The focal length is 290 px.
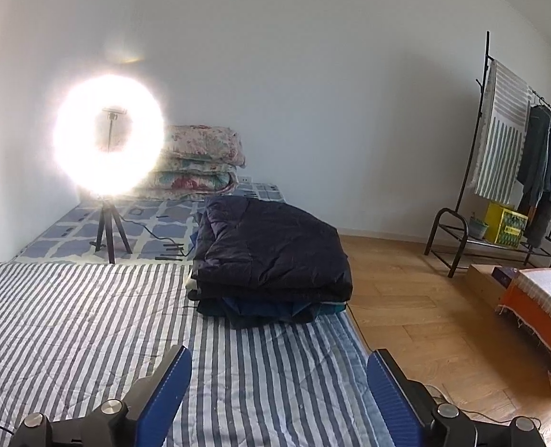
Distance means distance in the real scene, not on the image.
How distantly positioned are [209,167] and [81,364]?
1.026 meters

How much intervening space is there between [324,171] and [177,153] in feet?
3.105

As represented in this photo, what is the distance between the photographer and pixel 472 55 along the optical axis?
5.282 feet

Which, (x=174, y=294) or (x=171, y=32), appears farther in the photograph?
(x=171, y=32)

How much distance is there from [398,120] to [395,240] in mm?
848

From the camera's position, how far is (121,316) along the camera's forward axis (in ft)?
1.678

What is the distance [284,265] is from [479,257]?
1.963 meters

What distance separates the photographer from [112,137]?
68.6 centimetres

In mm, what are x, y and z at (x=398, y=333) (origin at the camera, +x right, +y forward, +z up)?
(491, 1062, -419)

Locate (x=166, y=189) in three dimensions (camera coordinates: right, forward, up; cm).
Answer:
(-49.7, 132.3, 16.5)

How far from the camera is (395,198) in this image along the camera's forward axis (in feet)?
6.450

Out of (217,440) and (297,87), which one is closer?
(217,440)

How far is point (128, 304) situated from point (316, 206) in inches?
59.11

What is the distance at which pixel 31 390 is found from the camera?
0.981ft

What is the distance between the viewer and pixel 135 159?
0.723m

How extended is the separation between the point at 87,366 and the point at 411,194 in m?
2.070

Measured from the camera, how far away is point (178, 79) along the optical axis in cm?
151.4

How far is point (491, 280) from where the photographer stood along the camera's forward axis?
1.389 meters

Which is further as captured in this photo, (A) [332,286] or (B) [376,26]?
(B) [376,26]

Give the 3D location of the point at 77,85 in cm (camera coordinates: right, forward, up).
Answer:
(-82.1, 98.5, 62.7)

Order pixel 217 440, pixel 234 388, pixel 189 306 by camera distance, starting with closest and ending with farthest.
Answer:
1. pixel 217 440
2. pixel 234 388
3. pixel 189 306

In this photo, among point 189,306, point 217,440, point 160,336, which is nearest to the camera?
point 217,440

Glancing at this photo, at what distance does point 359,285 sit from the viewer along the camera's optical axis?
4.528ft
